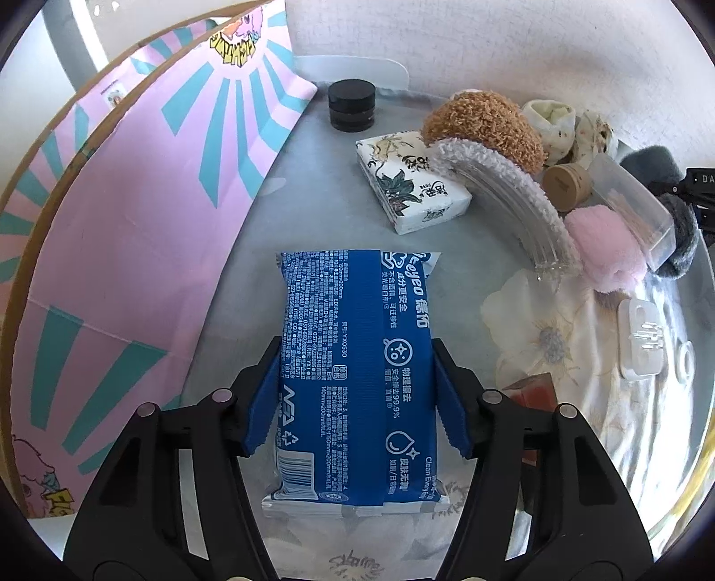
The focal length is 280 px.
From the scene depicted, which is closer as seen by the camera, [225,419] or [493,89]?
[225,419]

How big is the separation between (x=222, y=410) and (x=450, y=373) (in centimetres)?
7.8

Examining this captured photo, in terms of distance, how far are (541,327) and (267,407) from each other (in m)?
0.152

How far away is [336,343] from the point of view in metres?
0.110

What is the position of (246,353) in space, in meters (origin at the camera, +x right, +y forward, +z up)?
(-0.057, 0.133, -0.030)

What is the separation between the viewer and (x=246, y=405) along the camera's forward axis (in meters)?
0.075

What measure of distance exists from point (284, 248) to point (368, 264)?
0.192 ft

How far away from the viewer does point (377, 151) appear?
0.535ft

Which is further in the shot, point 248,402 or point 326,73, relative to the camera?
point 326,73

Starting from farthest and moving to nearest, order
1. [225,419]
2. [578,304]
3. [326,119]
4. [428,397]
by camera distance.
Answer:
1. [326,119]
2. [578,304]
3. [428,397]
4. [225,419]

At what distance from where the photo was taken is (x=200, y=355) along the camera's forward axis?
131mm

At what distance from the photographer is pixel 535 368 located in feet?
0.418

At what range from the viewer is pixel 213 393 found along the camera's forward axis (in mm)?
77

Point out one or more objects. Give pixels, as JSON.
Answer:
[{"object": "pink box", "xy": [133, 223]}]

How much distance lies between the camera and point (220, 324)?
0.454 ft

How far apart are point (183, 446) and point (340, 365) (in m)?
0.067

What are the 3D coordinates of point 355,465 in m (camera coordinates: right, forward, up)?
(0.000, 0.090, -0.065)

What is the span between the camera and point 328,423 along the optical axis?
97mm
